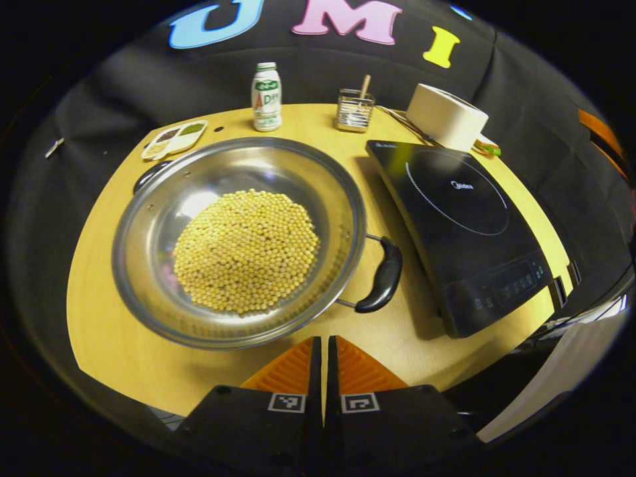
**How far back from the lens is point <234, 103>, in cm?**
54

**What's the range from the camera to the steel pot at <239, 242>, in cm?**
23

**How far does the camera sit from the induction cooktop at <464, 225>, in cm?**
22

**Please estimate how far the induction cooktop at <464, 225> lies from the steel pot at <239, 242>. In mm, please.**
278

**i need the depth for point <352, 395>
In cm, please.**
6

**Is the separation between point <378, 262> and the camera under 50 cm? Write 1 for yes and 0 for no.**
1

